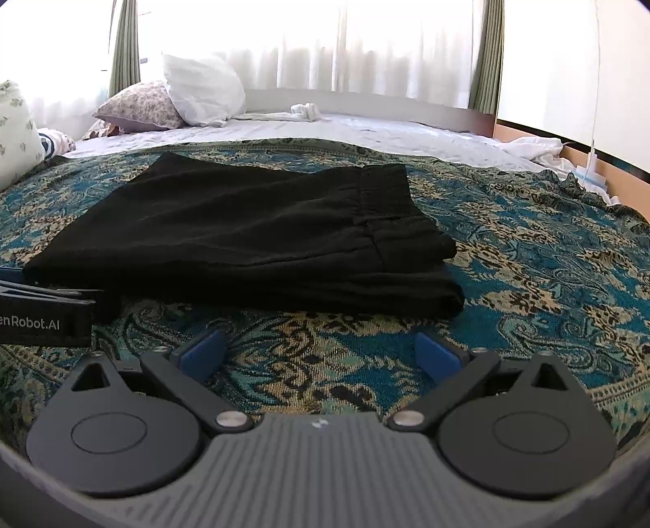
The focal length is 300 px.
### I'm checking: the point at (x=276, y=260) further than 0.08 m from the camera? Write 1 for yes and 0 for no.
1

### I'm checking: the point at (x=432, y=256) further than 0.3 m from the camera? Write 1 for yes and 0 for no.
0

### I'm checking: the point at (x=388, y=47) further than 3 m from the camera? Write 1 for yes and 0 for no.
0

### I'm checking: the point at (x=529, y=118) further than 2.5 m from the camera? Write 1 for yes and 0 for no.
0

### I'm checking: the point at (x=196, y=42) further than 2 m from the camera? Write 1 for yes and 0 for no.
0

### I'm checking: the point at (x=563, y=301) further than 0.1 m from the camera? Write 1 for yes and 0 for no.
1

